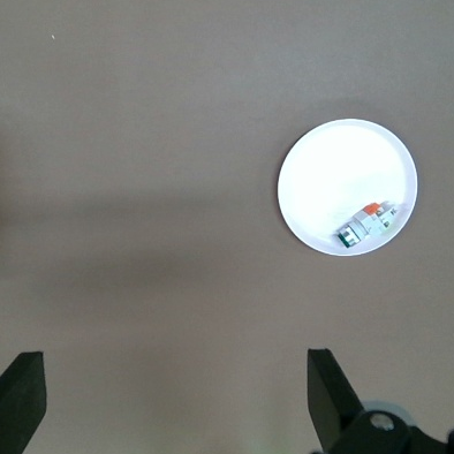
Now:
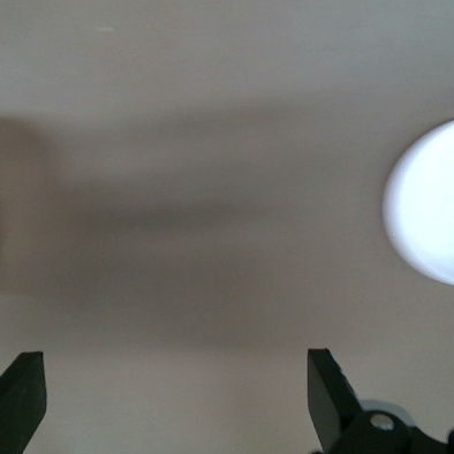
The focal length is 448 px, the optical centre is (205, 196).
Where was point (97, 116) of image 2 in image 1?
[36, 110]
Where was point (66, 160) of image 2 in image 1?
[2, 148]
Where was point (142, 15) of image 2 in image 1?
[82, 28]
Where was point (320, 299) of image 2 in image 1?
[222, 272]
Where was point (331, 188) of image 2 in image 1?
[230, 176]
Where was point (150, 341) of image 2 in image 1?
[69, 320]
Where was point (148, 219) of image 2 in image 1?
[75, 202]
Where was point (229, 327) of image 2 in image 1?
[144, 302]
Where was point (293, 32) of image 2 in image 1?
[203, 52]
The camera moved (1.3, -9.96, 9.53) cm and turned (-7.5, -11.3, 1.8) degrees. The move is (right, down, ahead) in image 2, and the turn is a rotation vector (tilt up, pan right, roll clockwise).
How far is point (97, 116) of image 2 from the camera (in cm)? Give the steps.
Match in image 1: (36, 110)
Lens distortion: small
With the camera's turn undone = (36, 110) rotated by (7.5, 11.3, -1.8) degrees = (124, 57)
Parallax in y = 57 - 116 = -59 px
Pixels from centre = 57 - 196 = -139 px
Depth = (focal length × move down - pixels from centre × move ahead) / parallax = (448 × (-9.96) - (-139) × 9.53) / (-59) = (-4462.08 - (-1324.67)) / (-59) = -3137.41 / (-59) = 53.2 cm
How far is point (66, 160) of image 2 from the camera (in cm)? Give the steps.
Match in image 1: (2, 148)
Lens distortion: small
With the camera's turn undone = (2, 148) rotated by (7.5, 11.3, -1.8) degrees = (96, 97)
Parallax in y = 97 - 160 = -63 px
Pixels from centre = 97 - 196 = -99 px
Depth = (focal length × move down - pixels from centre × move ahead) / parallax = (448 × (-9.96) - (-99) × 9.53) / (-63) = (-4462.08 - (-943.47)) / (-63) = -3518.61 / (-63) = 55.9 cm
